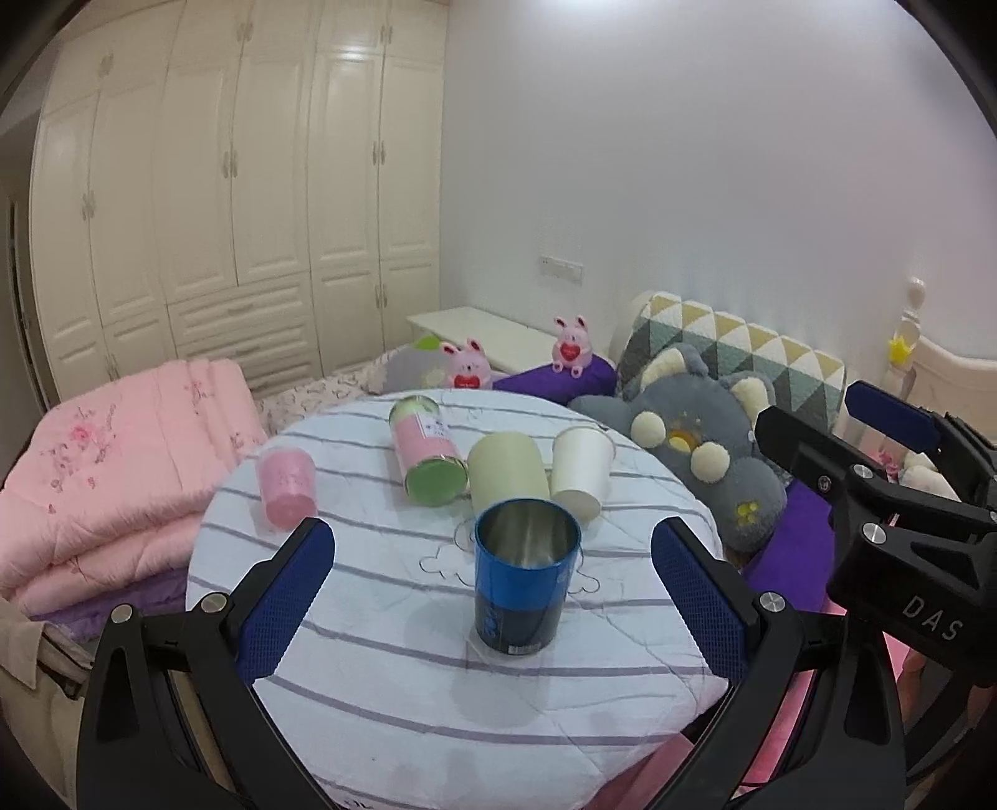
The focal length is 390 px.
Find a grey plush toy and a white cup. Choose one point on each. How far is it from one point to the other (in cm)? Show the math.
Grey plush toy: at (690, 420), depth ≈ 81.6 cm
White cup: at (583, 451), depth ≈ 38.1 cm
Difference across the image ≈ 37.5 cm
Depth difference = 81.6 - 38.1 = 43.5 cm
Straight-line distance = √(difference across the image² + depth difference²) = √(37.5² + 43.5²) = 57.4 cm
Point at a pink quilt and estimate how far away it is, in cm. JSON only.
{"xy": [174, 437], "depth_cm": 73.4}
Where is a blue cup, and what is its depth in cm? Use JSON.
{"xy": [528, 541], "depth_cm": 24.2}
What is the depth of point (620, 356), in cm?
110.7
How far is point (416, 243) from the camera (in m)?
2.038
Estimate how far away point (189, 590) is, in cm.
25.1
